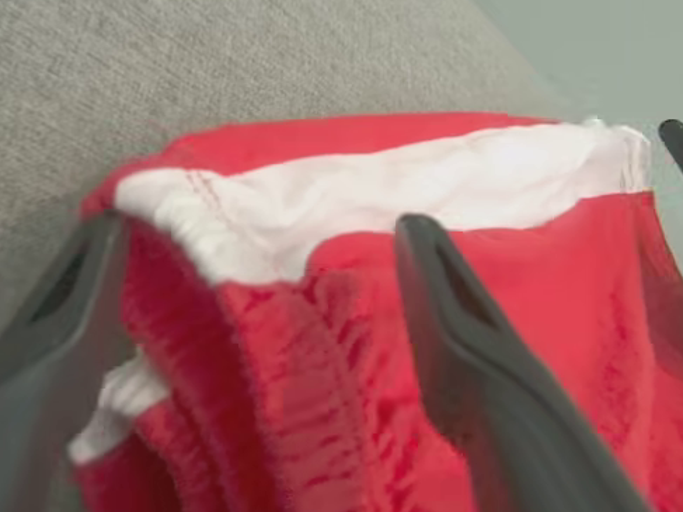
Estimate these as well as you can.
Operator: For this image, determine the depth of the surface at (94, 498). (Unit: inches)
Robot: 4 inches.
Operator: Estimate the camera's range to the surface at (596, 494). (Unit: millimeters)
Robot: 72 millimeters.
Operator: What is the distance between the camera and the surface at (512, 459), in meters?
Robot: 0.08 meters.
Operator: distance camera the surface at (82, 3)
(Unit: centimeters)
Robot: 12 centimeters.
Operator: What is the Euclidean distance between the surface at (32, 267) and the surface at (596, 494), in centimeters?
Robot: 9 centimeters.
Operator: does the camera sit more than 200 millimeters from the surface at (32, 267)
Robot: No.
